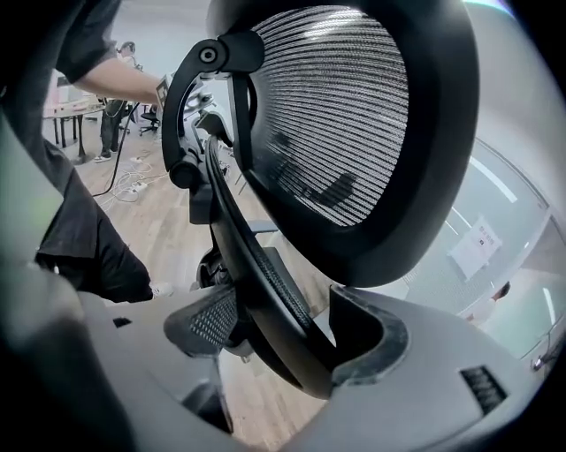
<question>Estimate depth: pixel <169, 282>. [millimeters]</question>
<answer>699 millimeters.</answer>
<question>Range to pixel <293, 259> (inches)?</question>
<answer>59.6 inches.</answer>
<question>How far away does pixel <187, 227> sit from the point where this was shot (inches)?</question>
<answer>41.1 inches.</answer>
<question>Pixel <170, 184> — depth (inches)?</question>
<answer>48.7 inches.</answer>
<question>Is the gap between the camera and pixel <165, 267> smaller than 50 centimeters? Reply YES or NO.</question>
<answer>NO.</answer>
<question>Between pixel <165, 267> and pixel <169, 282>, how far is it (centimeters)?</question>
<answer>11.6 centimeters.</answer>
